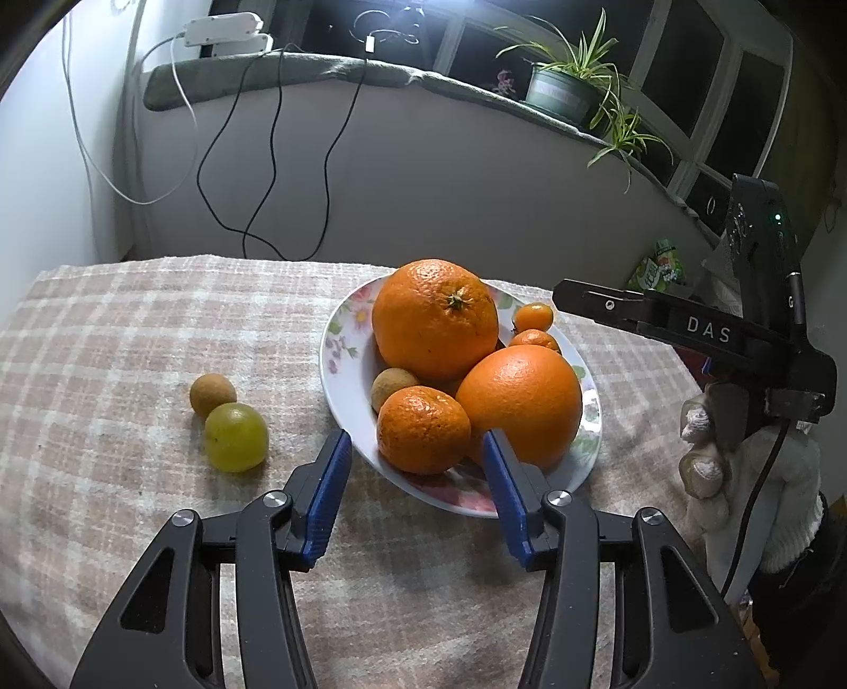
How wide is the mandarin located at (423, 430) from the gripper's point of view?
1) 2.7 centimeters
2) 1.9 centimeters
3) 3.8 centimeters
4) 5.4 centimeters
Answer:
3) 3.8 centimeters
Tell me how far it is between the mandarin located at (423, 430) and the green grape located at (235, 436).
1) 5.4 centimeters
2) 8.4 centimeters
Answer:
2) 8.4 centimeters
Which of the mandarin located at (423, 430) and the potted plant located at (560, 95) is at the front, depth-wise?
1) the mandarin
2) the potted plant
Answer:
1) the mandarin
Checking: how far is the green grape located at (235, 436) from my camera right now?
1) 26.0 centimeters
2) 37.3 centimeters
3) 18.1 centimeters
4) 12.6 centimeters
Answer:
4) 12.6 centimeters
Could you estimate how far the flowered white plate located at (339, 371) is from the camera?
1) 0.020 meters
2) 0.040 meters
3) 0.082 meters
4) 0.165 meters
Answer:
4) 0.165 meters
